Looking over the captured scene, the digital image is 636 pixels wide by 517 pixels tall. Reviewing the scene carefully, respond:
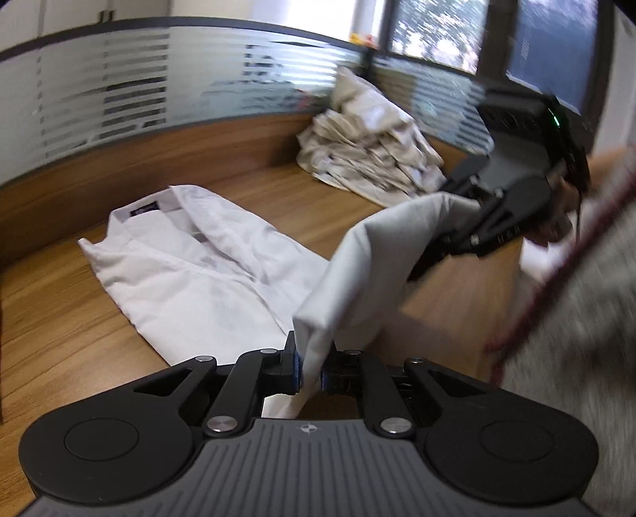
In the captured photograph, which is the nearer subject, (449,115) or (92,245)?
(92,245)

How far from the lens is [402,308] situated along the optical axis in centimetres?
38.1

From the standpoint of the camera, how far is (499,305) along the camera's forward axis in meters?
0.41

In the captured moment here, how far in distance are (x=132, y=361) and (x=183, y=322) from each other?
0.07 m

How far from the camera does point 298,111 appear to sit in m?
0.68

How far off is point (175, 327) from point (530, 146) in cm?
36.3

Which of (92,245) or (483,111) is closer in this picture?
(483,111)

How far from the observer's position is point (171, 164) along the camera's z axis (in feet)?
1.66

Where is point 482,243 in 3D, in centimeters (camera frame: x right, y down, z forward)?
(12.1, -1.7, 18.7)

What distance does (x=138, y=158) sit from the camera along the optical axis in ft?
1.47

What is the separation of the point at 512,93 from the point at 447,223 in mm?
135

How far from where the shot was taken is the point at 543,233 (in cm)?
20.8

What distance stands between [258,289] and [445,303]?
265 millimetres

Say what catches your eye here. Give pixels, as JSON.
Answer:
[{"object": "knitted sleeve", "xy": [576, 318]}]

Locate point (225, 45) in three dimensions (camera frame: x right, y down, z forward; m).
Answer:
(-0.170, -0.437, 0.450)

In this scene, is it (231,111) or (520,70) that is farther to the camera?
(520,70)

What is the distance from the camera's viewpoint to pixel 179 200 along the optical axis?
41.8 centimetres

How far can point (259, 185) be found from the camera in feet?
2.00
